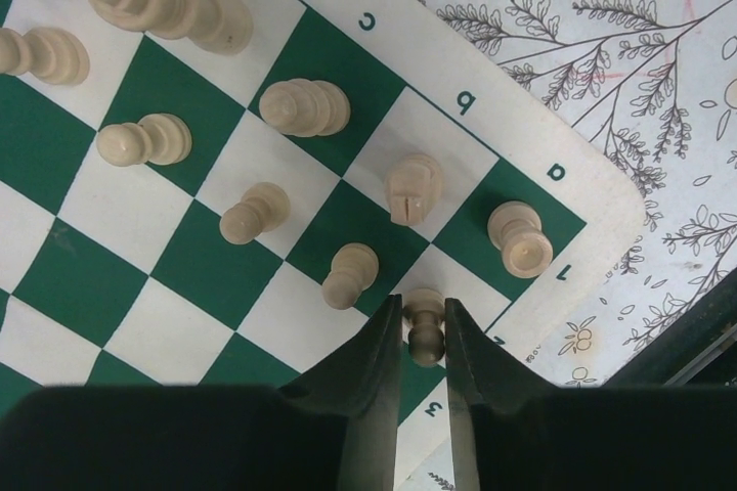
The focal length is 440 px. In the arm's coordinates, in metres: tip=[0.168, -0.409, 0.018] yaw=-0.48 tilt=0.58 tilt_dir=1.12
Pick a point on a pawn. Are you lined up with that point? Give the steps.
Pawn: at (45, 51)
Where the gripper would land: (425, 305)
Gap right in the image: about -0.110 m
Gap up in the image: about 0.080 m
Image right, in the arm's axes = (cos(yaw), sin(yaw)) = (cos(-0.48), sin(-0.48)) = (0.887, -0.462)
Image up, in the arm's axes = (-sin(yaw), cos(yaw)) = (0.462, 0.887)
Move = gap right * image right + gap up * image up = -0.110 * (0.887, -0.462) + 0.080 * (0.462, 0.887) = (-0.061, 0.122) m
Goal = tip + move = (0.168, -0.409) + (-0.061, 0.122) = (0.107, -0.287) m
Distance to move = sqrt((-0.061)^2 + 0.122^2) = 0.136 m
Lined up (within 0.02 m)? 0.136 >= 0.02, so no
